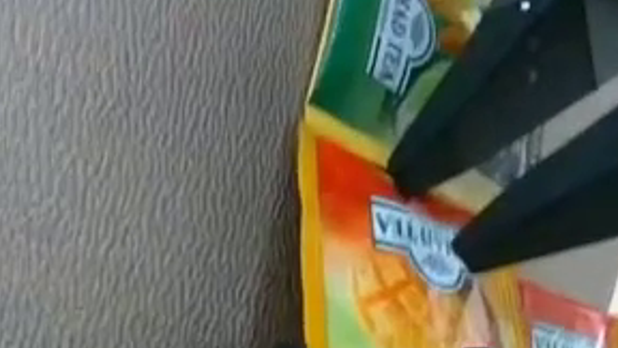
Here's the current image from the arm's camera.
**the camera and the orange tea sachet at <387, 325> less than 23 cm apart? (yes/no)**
Yes.

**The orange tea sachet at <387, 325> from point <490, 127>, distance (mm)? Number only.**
45

